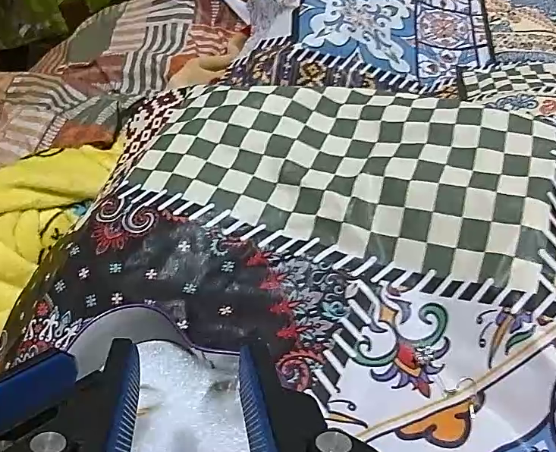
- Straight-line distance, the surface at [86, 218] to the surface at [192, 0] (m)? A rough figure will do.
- It's about 0.74 m.
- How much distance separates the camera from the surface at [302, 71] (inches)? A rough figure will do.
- Maybe 17 in.
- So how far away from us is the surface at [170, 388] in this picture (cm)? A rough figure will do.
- About 18 cm.
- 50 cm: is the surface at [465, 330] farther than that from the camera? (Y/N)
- N
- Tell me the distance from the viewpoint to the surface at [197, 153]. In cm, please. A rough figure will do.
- It's 28 cm away.
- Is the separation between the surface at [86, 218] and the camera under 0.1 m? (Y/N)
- N
